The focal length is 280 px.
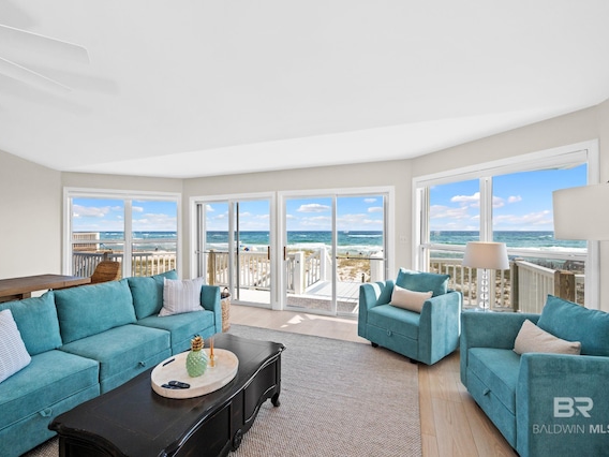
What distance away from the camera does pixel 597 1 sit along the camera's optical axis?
4.54 feet

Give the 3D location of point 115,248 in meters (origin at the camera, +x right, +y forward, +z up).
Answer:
(-3.45, 5.10, -0.36)

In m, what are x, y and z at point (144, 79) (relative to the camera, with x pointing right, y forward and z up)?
(-1.22, 2.13, 1.13)

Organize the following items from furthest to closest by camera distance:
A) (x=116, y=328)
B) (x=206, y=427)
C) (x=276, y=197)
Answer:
(x=276, y=197) → (x=116, y=328) → (x=206, y=427)

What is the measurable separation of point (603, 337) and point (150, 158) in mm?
4834

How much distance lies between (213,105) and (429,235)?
3281 millimetres

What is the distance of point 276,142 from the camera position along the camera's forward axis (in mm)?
3262

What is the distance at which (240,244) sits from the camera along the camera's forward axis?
5.18m

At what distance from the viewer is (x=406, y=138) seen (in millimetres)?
3229

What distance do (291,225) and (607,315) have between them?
377 centimetres

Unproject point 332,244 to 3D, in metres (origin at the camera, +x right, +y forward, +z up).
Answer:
(0.46, 4.60, -0.25)

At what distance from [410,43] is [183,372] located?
2425 millimetres

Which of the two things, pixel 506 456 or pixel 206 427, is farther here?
pixel 506 456

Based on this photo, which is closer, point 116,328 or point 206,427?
point 206,427

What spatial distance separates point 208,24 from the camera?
1.59 meters

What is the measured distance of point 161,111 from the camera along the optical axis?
8.48 ft

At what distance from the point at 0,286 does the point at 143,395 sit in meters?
2.94

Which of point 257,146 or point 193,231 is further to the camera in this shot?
point 193,231

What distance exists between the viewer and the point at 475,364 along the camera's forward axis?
2.21 metres

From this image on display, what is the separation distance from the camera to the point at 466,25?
5.00 ft

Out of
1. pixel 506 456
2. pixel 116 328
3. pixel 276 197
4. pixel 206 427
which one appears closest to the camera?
pixel 206 427

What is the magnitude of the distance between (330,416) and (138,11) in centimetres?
287

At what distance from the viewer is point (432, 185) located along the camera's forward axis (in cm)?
396
